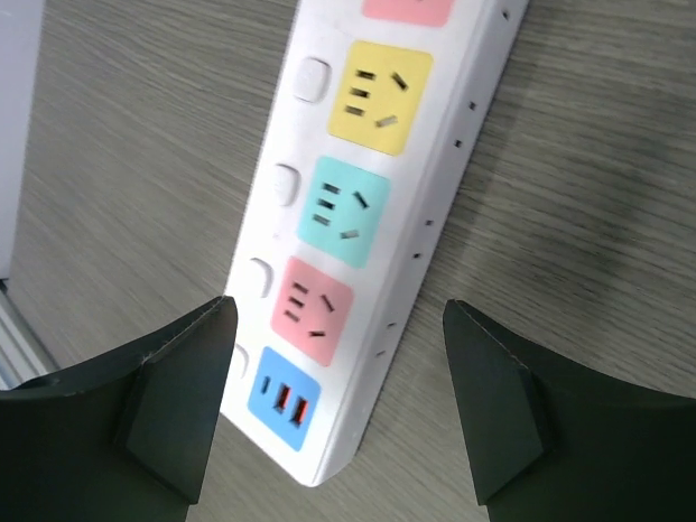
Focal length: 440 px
(1) Which is farther from the spot the photo was taken from, the strip seen at x=356, y=194 or point x=250, y=48?
Solution: point x=250, y=48
(2) What is the depth value of point x=628, y=304 in m? Leave out the unit.
Solution: 0.137
(3) Let me know whether point x=325, y=488 is farther from the camera than 0.11 m. Reply YES or NO.
Solution: YES.
(4) Camera-wise, point x=653, y=187 or point x=330, y=406, which is closer?
Solution: point x=653, y=187
(5) Depth estimate for point x=290, y=167, please. Use m. Leave out the unit.
Solution: 0.174
(6) Please report the distance between the lens and point x=586, y=295. Use m. Leave out the unit.
Solution: 0.144
